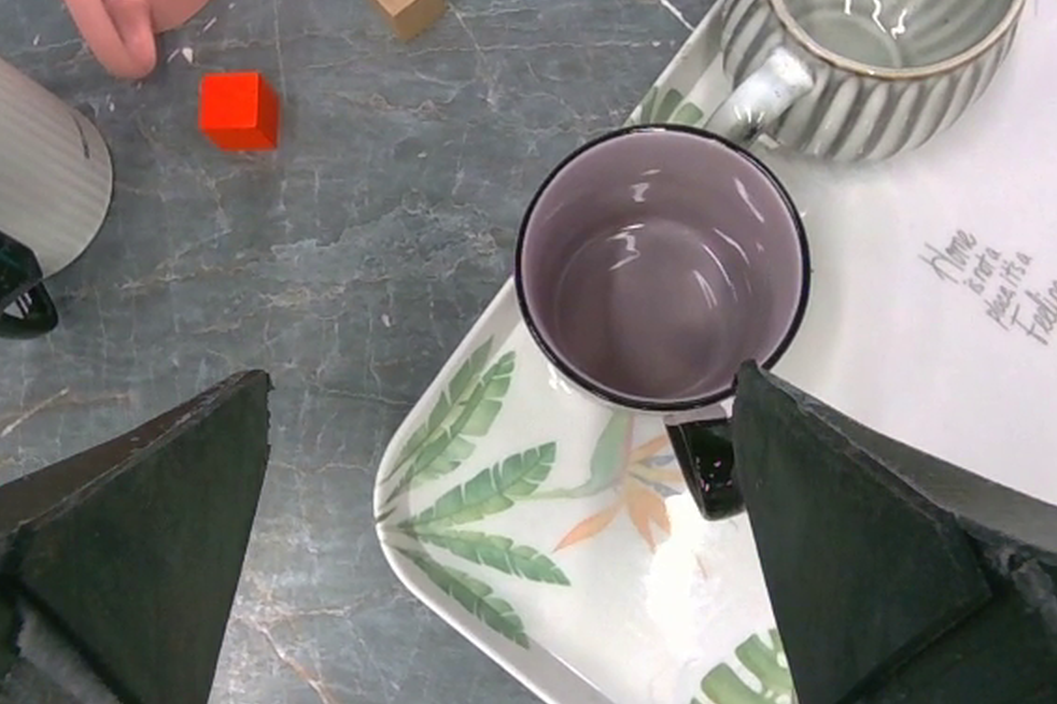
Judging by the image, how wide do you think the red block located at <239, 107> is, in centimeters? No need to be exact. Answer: Something like 3cm.
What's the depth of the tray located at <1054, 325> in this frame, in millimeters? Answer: I'd estimate 316mm.
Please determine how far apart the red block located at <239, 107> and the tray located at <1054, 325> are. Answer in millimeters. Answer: About 340mm apart.
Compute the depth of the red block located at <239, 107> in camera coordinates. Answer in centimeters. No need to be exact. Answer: Around 34cm.
